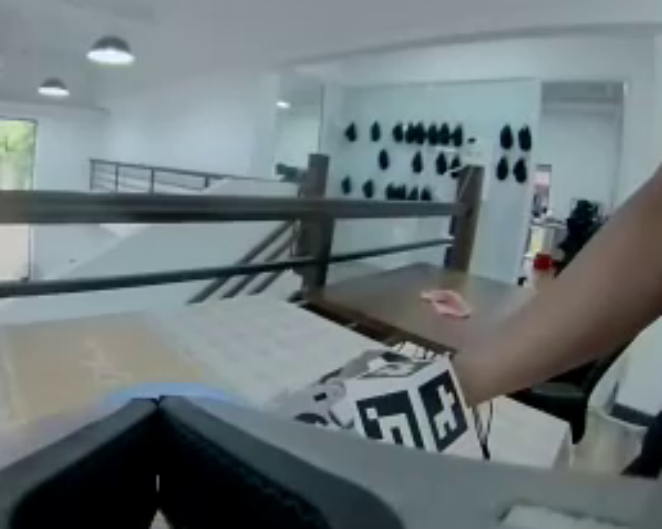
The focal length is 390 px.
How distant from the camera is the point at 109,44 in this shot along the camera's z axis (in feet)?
10.733

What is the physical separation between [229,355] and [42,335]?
1.234 feet

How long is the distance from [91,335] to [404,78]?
4.229 meters

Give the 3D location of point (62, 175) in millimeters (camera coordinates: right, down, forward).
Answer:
(-3326, -1092, 4026)

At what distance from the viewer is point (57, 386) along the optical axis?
1.617 feet

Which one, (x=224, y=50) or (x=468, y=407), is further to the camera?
(x=224, y=50)

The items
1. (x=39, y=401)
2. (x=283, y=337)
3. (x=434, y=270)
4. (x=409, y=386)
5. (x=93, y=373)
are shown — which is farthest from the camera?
(x=434, y=270)

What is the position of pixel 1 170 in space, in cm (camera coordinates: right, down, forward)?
(-404.4, -111.9, 357.1)

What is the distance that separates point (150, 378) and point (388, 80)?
4.293 m

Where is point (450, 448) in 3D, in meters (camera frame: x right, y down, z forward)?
(0.097, 0.138, 0.311)

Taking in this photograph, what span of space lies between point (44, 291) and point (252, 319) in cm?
51.7

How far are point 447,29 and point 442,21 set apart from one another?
72 mm

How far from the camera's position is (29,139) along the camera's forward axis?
369.8cm

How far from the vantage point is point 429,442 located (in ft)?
1.004

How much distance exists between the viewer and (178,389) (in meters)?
0.591

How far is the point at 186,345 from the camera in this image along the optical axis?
75.1 cm

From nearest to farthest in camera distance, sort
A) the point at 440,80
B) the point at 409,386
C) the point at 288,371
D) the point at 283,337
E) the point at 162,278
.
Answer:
the point at 409,386 → the point at 288,371 → the point at 283,337 → the point at 162,278 → the point at 440,80

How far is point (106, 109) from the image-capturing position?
423.7cm

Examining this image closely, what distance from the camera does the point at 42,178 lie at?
3.849 m

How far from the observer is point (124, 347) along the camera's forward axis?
66.9cm

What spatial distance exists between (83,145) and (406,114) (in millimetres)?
3975

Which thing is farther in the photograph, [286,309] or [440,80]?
[440,80]

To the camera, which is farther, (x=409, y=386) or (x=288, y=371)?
(x=288, y=371)
